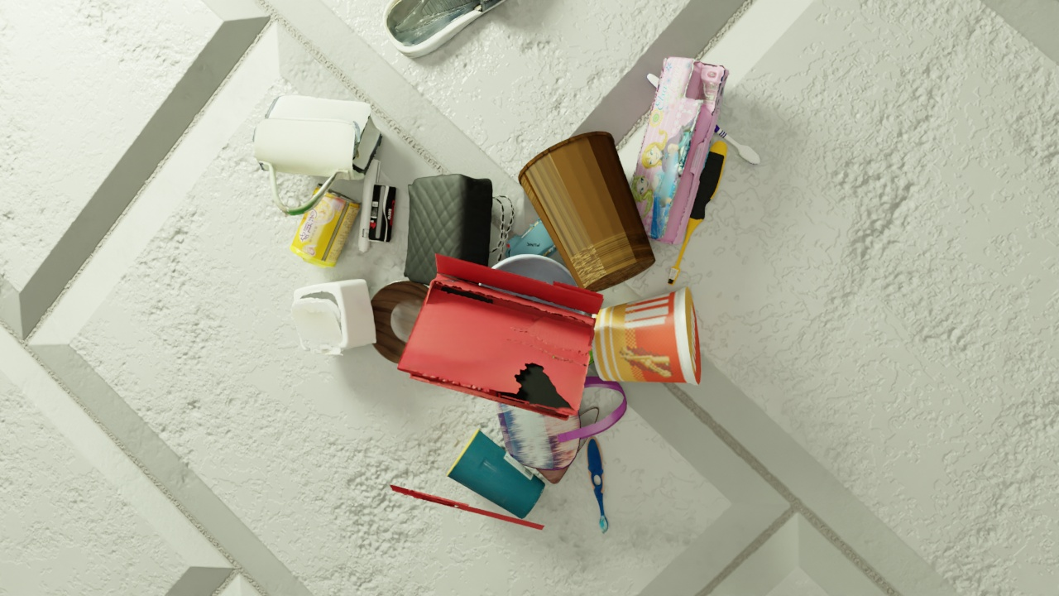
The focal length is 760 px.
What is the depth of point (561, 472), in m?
1.036
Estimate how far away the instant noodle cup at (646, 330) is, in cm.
97.8
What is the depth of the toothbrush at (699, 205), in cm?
99.6
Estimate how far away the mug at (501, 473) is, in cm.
104.8
